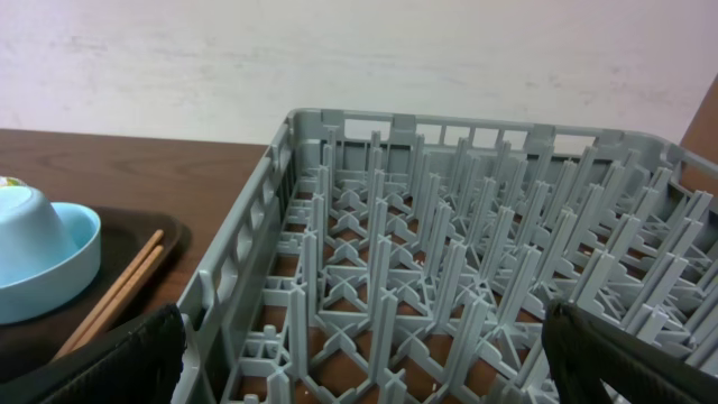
Find the gripper displacement, left-right and up-down in the camera view, that aligns it with the brown serving tray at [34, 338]. I need it in inches. Leave out the unit. Positive means right and up.
=> (-9.5, -5.3)
If the hand keeps moving straight where it points, how far until the fingertips are level with the brown serving tray, in inches? Leave out the unit.
=> 5.1
